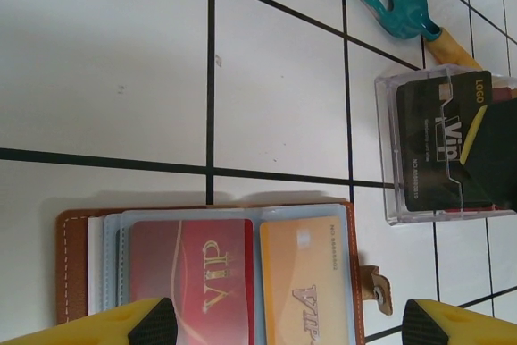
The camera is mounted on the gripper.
the tan credit card at pixel (x=304, y=271) less than 6.2 cm from the end effector fingertips
(Y/N) -> N
How far to go forward till I'm level with the red credit card at pixel (x=193, y=262) (centimeters)? Roughly is fine. -> about 5 cm
Does the red credit card at pixel (x=193, y=262) appear on the left or right relative to the tool tip? -> left
